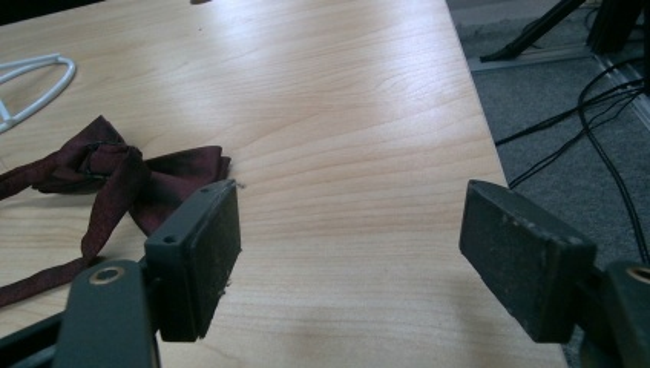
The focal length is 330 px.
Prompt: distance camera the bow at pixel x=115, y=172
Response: ~15 cm

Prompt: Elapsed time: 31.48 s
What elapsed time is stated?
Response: 31.48 seconds

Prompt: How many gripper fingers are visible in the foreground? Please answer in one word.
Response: Two

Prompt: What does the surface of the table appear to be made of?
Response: It appears to be made of wood or a wood-effect laminate.

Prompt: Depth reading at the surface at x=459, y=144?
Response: ~16 cm

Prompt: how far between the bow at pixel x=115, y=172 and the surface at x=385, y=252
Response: ~13 cm

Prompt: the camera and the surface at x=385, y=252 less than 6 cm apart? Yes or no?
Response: No

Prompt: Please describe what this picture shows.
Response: The picture shows a dark red bow tie and part of a white, looped object on a light-coloured table, with black gripper fingers in the foreground and black cables on a grey floor to the right.

